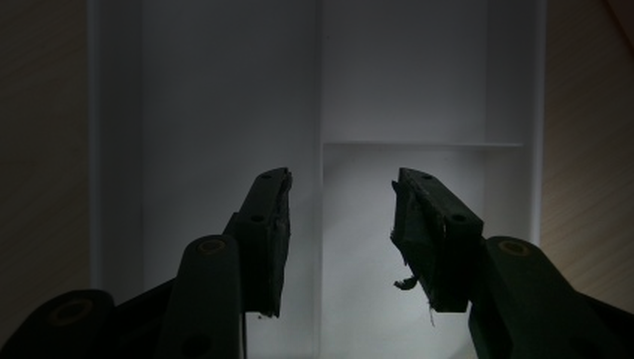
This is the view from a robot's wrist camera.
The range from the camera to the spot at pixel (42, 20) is 13.3 centimeters.
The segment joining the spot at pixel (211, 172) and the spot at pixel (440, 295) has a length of 10.1 centimeters.
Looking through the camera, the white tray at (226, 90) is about 13.8 centimeters away.
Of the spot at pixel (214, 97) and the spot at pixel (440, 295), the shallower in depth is the spot at pixel (440, 295).
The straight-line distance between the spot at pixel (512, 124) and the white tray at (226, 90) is 12.1 centimeters.
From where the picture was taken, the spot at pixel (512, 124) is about 13.4 centimeters away.
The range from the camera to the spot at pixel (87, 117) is 13.6 centimeters.
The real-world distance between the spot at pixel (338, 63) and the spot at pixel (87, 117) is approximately 10.9 centimeters.
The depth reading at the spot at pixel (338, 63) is 13.9 centimeters.
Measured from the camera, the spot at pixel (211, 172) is 13.9 centimeters away.
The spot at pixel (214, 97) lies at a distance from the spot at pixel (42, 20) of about 7.7 centimeters.
